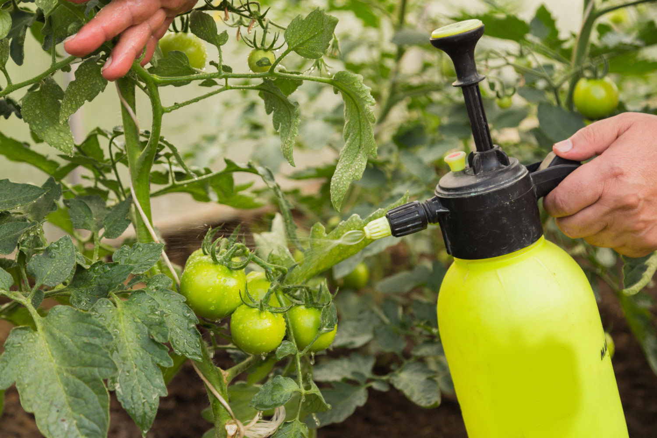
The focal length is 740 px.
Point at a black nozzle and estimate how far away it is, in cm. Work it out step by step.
Position in the image: (414, 216)
Endpoints: (390, 224), (442, 206)
Span in pixels = √((442 − 390)² + (224 − 206)²) = 55 px
True span ≈ 4.9 cm
Distance = focal length × true span / span in pixels = 740 × 4.9 / 55 = 65.9 cm
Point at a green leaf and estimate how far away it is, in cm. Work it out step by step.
Position in the image: (353, 133)
Endpoints: (338, 210), (357, 74)
Span in pixels = √((357 − 338)² + (210 − 74)²) = 137 px
True span ≈ 12.4 cm
Distance = focal length × true span / span in pixels = 740 × 12.4 / 137 = 67.0 cm
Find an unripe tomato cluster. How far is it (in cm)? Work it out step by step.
Position in the image: (245, 319)
Endpoints: (182, 273), (326, 348)
Span in pixels = √((326 − 182)² + (348 − 273)²) = 162 px
True span ≈ 14.3 cm
Distance = focal length × true span / span in pixels = 740 × 14.3 / 162 = 65.3 cm
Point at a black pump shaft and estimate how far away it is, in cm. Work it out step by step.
Position in the image: (467, 72)
Endpoints: (455, 23), (485, 150)
Span in pixels = √((485 − 455)² + (150 − 23)²) = 130 px
True span ≈ 11.3 cm
Distance = focal length × true span / span in pixels = 740 × 11.3 / 130 = 64.3 cm
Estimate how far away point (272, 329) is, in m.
0.650
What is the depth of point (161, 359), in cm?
58.4
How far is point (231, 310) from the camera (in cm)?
67.0
